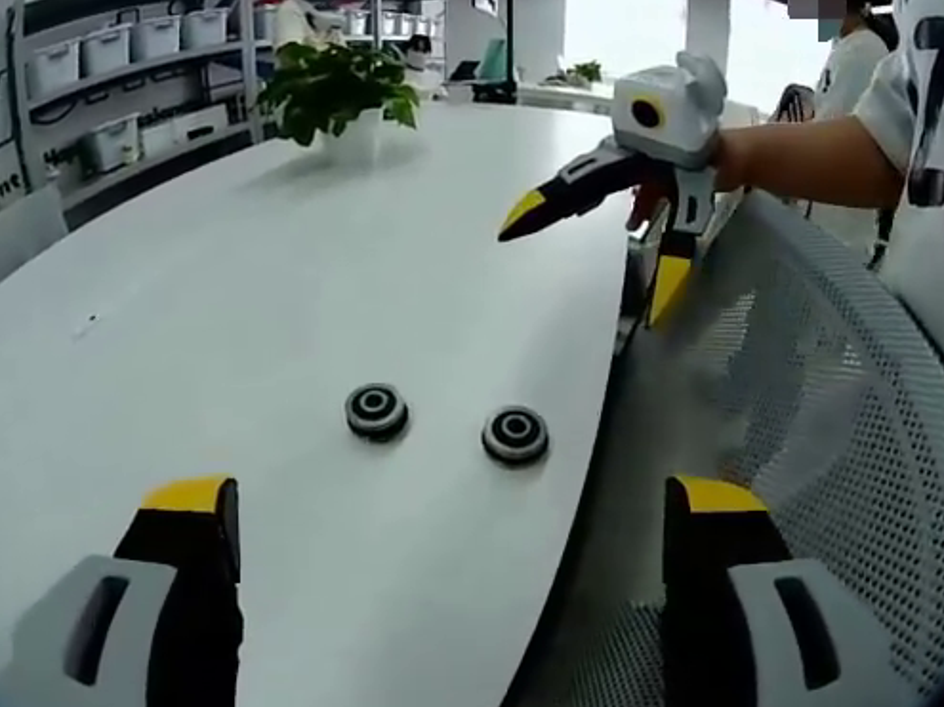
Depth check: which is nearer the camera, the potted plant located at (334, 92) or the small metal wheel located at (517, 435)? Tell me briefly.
the small metal wheel

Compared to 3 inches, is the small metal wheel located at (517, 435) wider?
no

